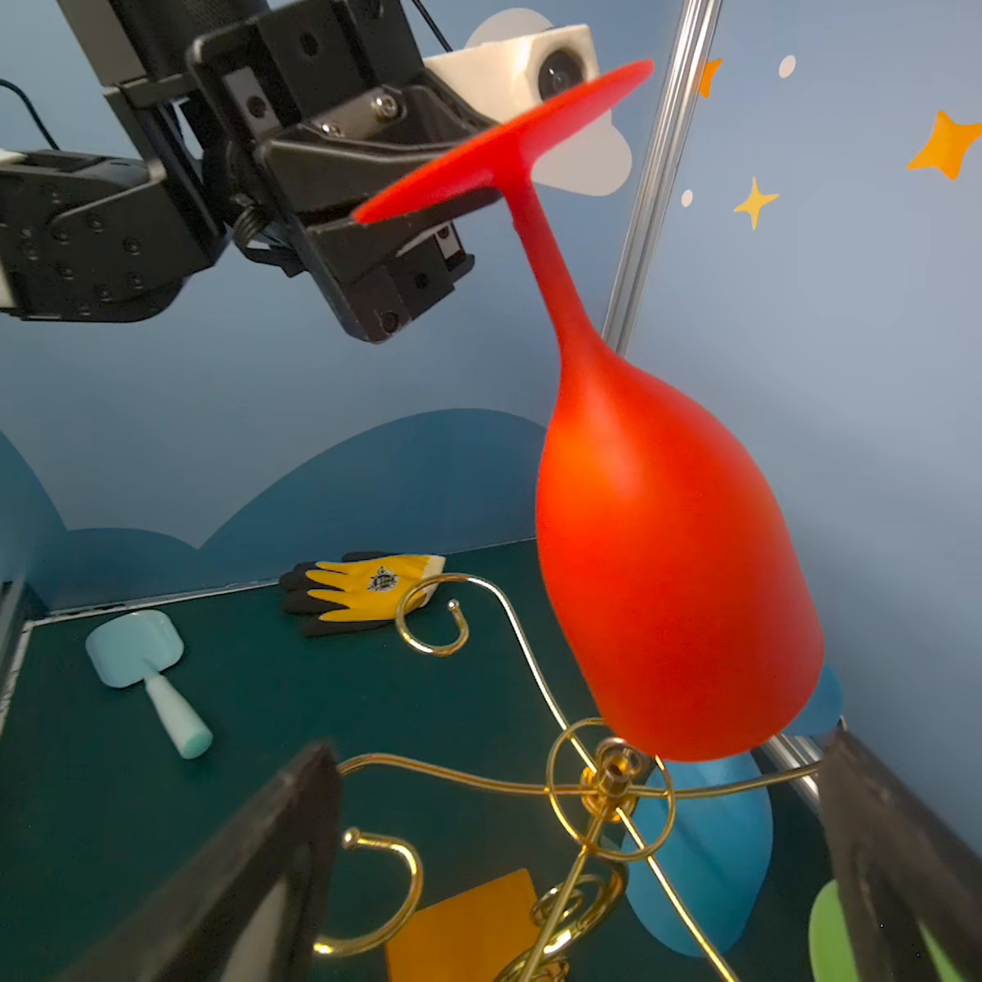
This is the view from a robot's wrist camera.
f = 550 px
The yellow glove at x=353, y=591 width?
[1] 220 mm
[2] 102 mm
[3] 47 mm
2
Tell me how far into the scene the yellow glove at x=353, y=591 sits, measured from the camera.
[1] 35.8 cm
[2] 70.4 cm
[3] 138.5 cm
2
